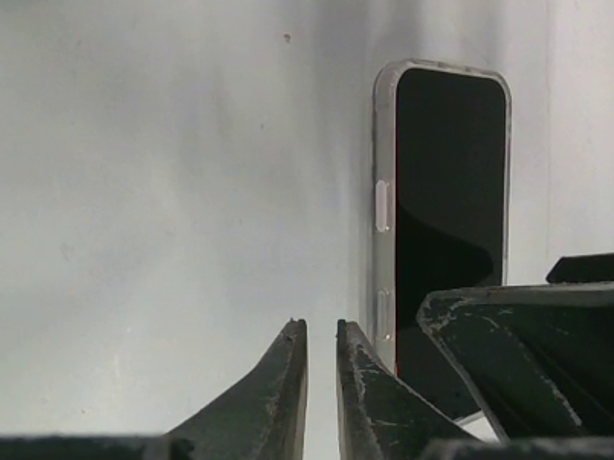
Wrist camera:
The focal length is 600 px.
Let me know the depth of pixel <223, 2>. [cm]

about 18.2 cm

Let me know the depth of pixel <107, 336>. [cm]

about 16.6 cm

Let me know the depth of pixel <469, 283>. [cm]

about 25.0 cm

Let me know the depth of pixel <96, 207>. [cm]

about 16.3 cm

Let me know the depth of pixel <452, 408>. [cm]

about 25.1 cm

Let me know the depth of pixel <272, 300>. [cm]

about 19.9 cm

